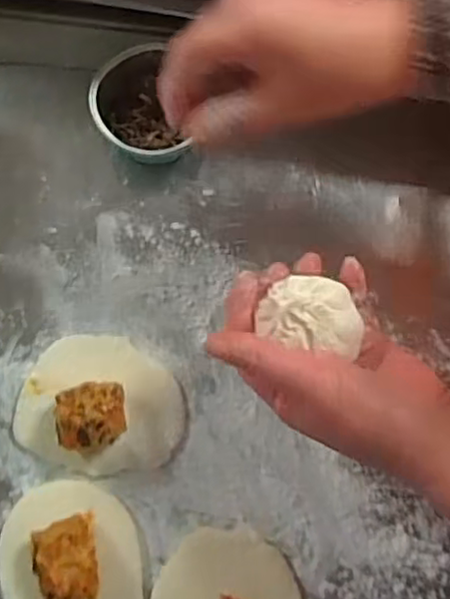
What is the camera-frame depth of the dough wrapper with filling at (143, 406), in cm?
41.0
